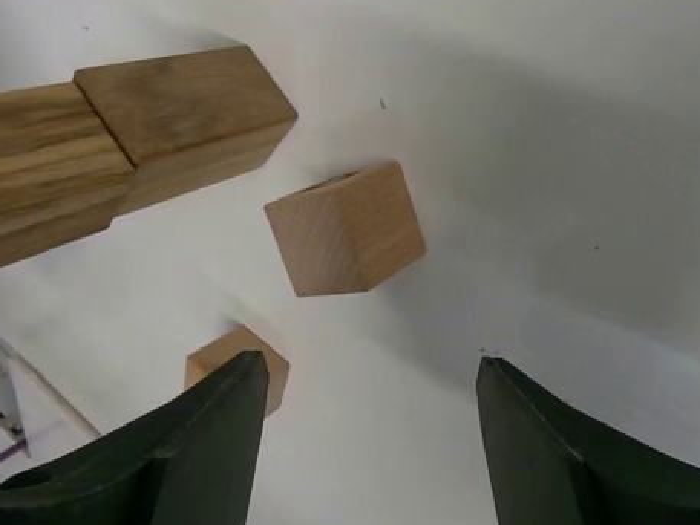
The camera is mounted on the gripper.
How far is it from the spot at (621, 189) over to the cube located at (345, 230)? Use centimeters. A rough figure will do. 7 cm
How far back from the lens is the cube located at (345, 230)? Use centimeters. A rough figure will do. 16 cm
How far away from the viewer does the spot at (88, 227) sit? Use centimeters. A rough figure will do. 16 cm
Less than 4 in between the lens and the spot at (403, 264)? nope
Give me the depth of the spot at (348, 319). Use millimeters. 214 mm
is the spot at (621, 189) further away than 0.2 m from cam nope
